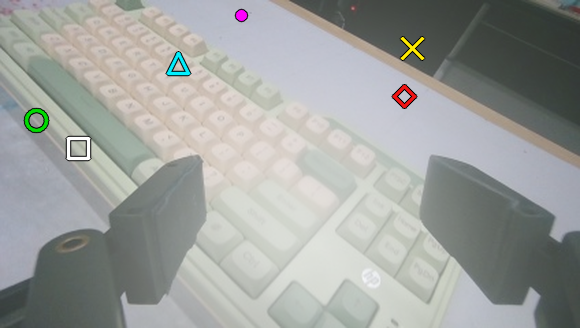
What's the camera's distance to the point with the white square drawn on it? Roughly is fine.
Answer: 7 in
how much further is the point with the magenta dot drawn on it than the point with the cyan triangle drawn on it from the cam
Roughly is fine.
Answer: 7 in
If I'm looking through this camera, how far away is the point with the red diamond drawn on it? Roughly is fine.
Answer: 14 in
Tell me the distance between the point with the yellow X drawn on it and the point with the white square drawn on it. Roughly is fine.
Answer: 68 in
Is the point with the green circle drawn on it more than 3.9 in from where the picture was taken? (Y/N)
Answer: Y
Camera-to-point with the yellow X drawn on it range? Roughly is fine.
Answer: 62 in
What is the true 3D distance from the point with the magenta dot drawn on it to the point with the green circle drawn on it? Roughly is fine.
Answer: 12 in
